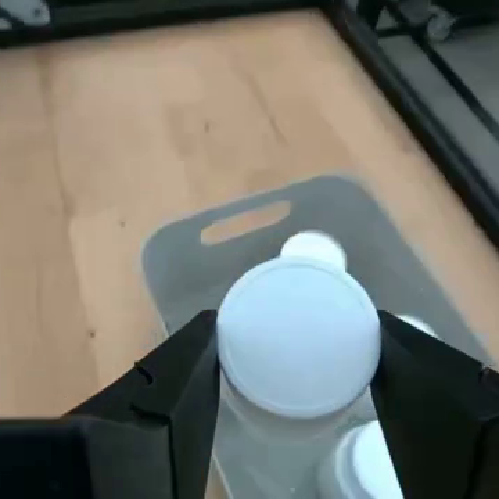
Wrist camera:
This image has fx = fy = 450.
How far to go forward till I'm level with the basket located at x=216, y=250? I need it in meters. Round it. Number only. 0.15
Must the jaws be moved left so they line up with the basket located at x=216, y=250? Yes.
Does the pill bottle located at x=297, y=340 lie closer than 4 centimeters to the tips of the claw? Yes.
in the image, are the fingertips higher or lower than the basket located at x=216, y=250 Lower.
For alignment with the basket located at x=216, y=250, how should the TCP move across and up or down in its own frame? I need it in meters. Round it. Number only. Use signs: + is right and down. (-0.03, 0.04)
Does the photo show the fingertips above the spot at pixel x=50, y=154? No.
